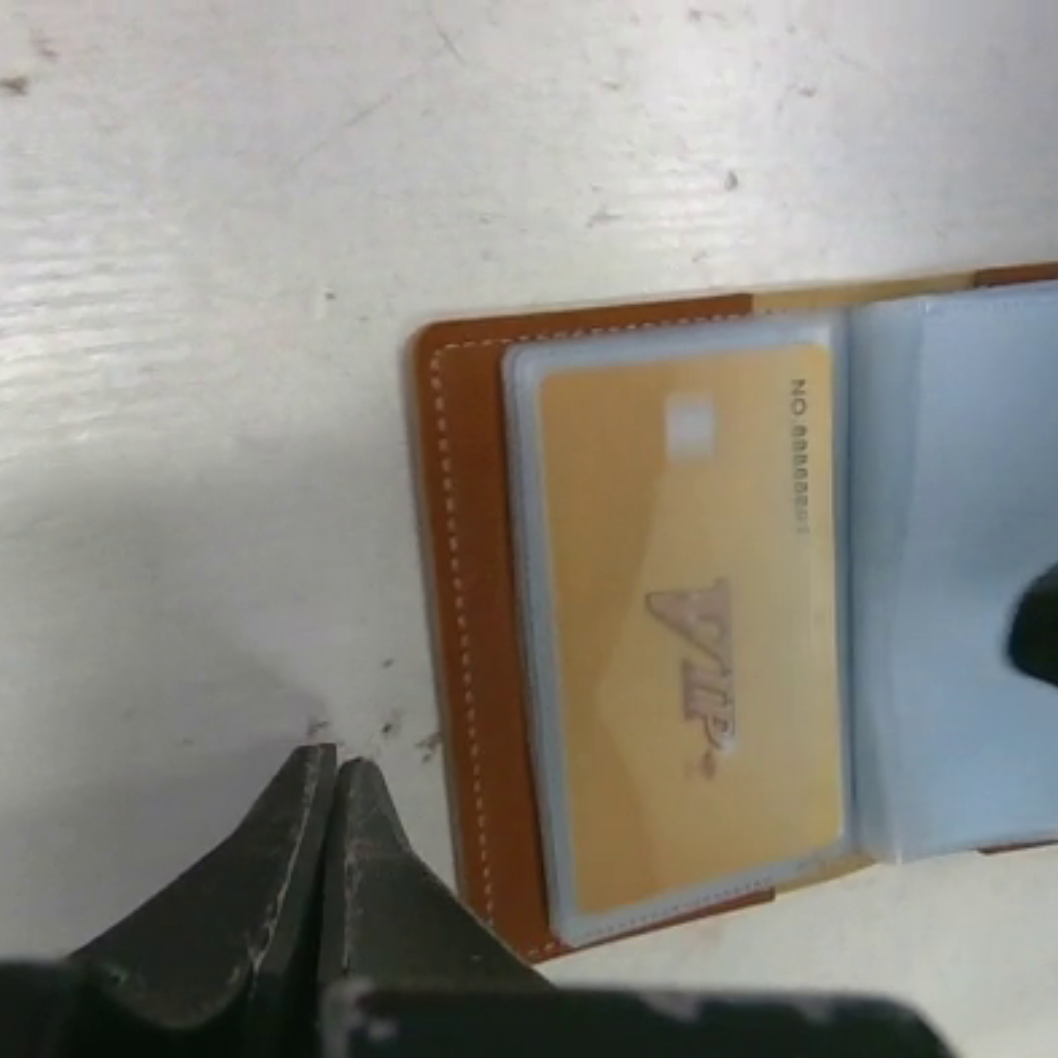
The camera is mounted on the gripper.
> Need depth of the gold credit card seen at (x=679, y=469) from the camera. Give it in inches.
Roughly 6.5 inches.
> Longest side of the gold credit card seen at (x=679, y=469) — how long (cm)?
Roughly 9.4 centimetres.
